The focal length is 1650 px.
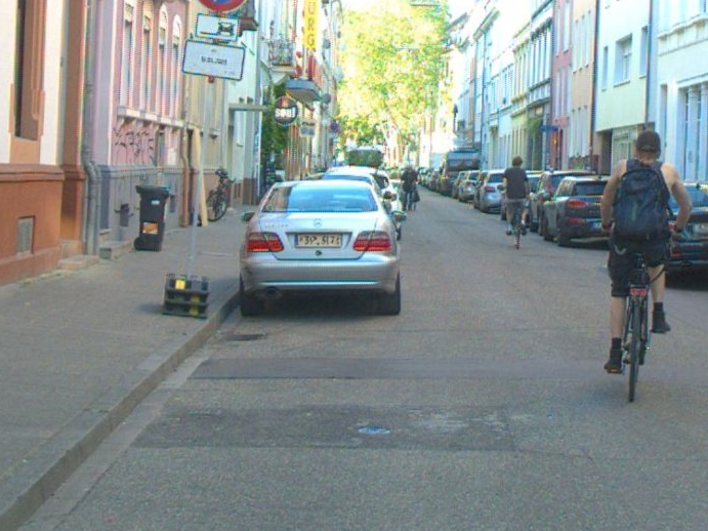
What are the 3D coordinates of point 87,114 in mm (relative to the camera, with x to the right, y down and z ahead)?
(-3488, -1892, 21784)

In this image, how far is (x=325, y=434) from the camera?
9.56 metres

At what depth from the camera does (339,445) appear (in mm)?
9206

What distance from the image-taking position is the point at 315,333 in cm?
1567

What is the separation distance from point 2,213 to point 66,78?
3785mm

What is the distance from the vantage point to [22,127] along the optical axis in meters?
18.8

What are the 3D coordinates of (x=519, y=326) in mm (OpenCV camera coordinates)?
(1617, 564, 16161)

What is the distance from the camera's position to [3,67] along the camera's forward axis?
662 inches

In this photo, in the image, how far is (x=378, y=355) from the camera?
13.7m

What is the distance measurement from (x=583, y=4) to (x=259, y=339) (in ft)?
165

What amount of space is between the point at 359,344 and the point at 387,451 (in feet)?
17.9

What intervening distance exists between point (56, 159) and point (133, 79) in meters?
6.20

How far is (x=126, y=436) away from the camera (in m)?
9.69

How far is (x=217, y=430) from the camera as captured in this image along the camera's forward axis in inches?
385

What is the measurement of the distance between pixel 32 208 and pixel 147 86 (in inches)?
379

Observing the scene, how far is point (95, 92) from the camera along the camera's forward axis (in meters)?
22.0

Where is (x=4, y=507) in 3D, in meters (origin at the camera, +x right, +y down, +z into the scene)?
(-1.47, 0.97, 7.09)
